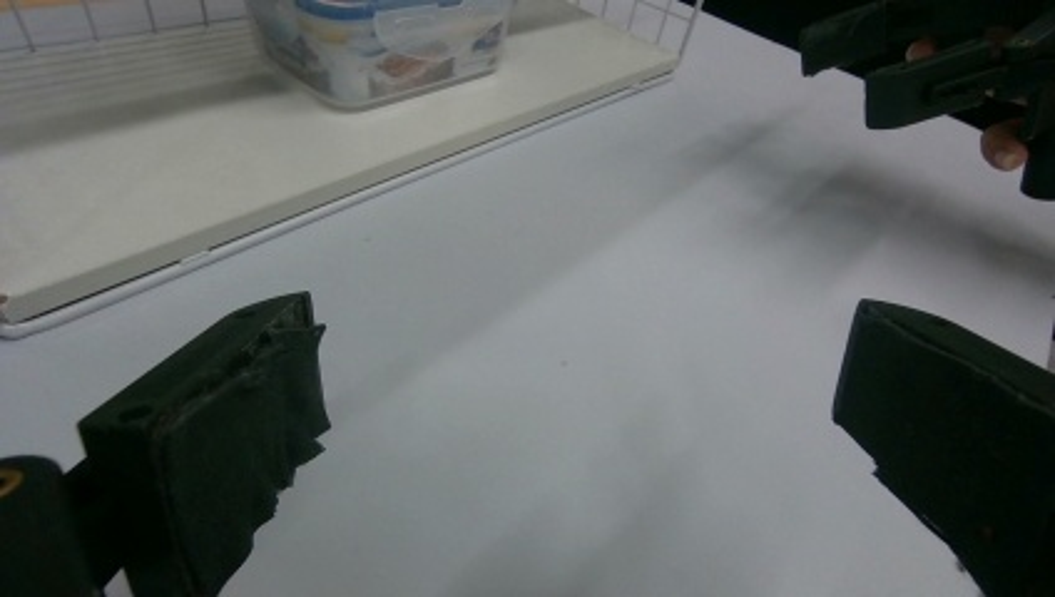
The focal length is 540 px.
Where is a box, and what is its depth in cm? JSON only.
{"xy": [371, 50], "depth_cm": 23.6}
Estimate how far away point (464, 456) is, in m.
0.160
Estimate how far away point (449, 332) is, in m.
0.192
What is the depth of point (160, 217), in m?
0.188
